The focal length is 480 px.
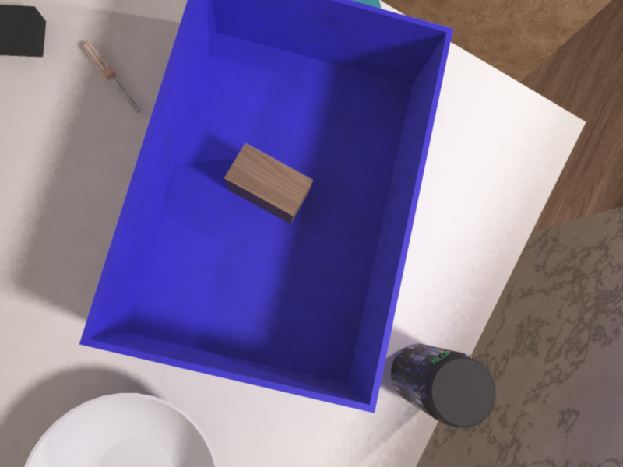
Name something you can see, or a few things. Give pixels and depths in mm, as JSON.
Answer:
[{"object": "jar", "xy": [444, 384], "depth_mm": 423}, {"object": "screwdriver", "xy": [106, 70], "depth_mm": 558}, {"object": "block", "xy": [268, 183], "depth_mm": 512}]

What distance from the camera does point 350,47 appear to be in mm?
552

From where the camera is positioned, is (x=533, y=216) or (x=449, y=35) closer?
(x=449, y=35)

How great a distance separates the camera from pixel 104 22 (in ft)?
1.902

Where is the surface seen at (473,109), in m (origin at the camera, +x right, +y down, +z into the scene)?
(0.203, -0.156, 0.608)

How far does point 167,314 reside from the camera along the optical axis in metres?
0.532

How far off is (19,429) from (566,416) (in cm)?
64.3

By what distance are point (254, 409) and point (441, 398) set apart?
0.211 meters

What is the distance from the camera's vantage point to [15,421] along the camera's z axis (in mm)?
504

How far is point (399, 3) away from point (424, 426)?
934 mm

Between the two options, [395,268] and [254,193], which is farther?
[254,193]

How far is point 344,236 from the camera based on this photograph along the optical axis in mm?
564

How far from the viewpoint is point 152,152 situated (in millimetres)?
456

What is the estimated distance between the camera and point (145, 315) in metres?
0.530

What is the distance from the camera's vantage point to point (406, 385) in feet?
1.586

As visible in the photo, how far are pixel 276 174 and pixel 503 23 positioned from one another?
29.46 inches

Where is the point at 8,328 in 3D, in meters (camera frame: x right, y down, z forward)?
(-0.324, 0.102, 0.517)
